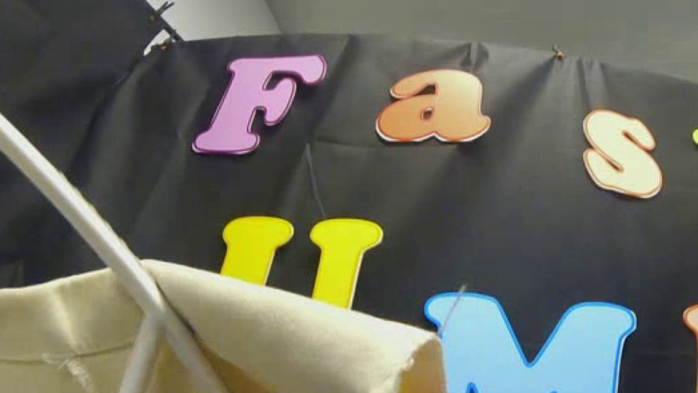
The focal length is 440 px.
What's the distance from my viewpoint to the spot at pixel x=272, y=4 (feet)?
8.5 ft
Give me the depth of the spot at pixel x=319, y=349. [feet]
0.4 ft
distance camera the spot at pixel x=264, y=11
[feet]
8.5 ft
